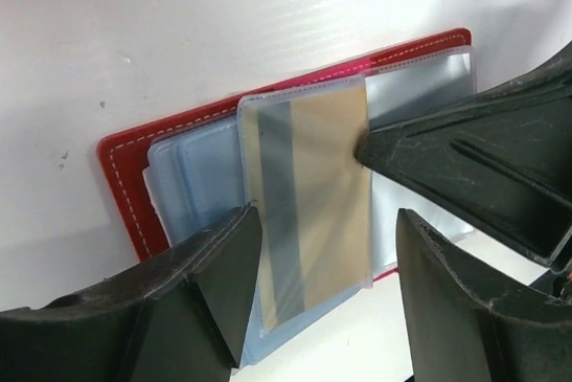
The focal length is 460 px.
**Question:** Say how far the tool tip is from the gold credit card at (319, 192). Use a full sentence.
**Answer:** The gold credit card at (319, 192) is located 1.1 in from the end effector's fingertips.

